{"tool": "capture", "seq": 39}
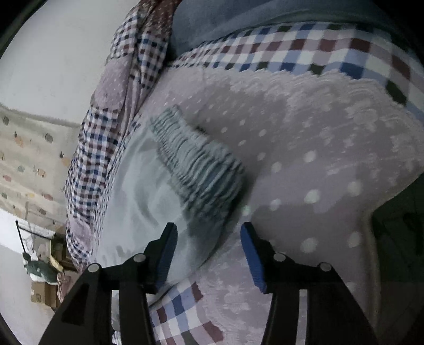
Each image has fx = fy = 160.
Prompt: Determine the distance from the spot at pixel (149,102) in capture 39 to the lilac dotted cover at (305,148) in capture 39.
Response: 23.3 inches

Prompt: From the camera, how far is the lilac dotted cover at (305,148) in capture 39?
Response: 4.3 inches

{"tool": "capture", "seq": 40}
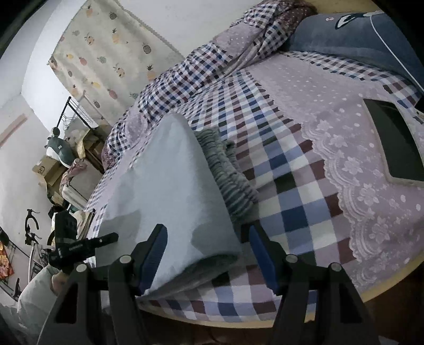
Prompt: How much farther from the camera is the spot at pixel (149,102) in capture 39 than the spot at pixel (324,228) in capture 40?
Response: 16.0 inches

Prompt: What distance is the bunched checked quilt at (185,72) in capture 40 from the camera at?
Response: 31.9 inches

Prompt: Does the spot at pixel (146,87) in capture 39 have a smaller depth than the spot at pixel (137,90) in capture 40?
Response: yes

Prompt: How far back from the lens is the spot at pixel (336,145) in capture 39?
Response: 3.5 inches

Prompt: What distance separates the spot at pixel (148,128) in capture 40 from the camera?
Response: 40.3 inches

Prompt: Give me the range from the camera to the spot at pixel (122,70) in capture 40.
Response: 44.0 inches

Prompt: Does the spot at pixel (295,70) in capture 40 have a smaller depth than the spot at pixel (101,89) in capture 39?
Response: yes

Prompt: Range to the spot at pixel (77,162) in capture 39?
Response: 25.7 inches

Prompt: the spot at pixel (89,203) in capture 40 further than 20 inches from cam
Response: yes

